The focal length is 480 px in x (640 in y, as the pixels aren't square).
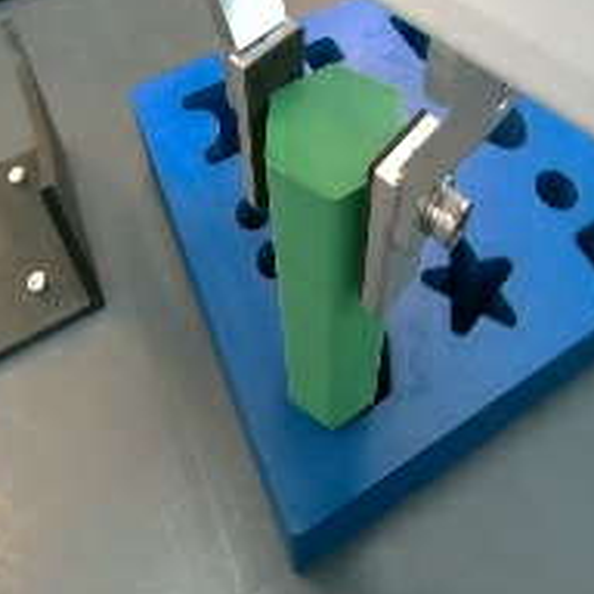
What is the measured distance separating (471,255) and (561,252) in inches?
1.74

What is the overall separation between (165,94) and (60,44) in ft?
0.564

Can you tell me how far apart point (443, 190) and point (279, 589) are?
0.541 feet

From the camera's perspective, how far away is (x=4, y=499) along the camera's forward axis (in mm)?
238

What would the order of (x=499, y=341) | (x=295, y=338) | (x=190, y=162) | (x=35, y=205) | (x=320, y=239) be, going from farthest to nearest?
(x=35, y=205) > (x=190, y=162) > (x=499, y=341) > (x=295, y=338) > (x=320, y=239)

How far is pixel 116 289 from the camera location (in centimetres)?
29.5

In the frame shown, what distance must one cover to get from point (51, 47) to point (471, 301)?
14.41 inches

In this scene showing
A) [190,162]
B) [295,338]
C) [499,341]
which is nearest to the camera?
[295,338]

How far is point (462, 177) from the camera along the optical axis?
0.261 metres

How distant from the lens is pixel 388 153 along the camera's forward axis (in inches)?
4.44

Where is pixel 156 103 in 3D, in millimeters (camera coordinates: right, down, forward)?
(-84, -86, 292)

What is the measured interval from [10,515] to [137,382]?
0.254ft

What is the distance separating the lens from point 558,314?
0.222 m

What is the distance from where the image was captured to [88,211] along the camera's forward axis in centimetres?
32.3

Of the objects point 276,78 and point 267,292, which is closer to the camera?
point 276,78

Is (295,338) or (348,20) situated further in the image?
(348,20)

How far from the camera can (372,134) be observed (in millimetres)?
126

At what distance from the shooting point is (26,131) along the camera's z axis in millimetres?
359

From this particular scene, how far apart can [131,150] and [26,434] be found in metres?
0.166

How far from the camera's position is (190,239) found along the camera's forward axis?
245 millimetres

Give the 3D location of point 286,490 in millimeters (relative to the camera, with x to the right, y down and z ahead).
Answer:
(-4, 58, 189)

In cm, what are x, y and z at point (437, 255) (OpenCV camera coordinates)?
(6.9, -1.5, 23.8)

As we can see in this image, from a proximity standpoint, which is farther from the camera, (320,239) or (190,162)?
(190,162)
